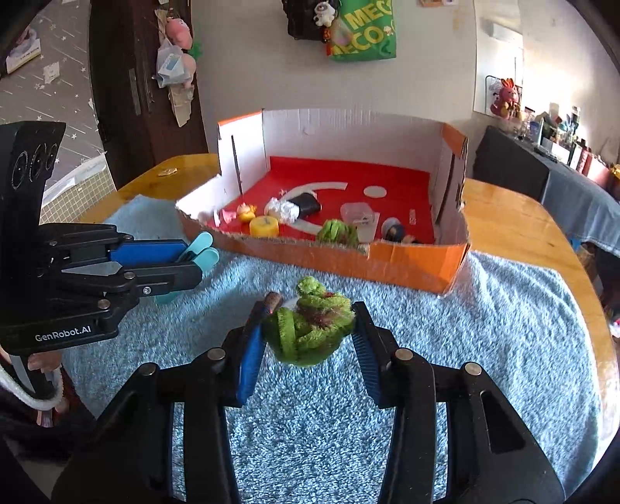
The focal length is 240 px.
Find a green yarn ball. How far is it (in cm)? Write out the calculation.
Location: (310, 330)
Endpoints: (277, 359), (338, 293)
Apparent size = √((338 − 277)² + (359 − 293)²) = 90 px
Real size ≈ 4.2 cm
Depth = focal length × real size / apparent size = 240 × 4.2 / 90 = 11.2 cm
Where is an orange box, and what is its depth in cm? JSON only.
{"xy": [407, 264], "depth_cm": 14.9}
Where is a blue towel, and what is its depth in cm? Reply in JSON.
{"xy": [484, 310], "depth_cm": 14.4}
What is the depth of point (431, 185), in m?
0.276
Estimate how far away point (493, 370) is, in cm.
11.0
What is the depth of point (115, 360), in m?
0.128
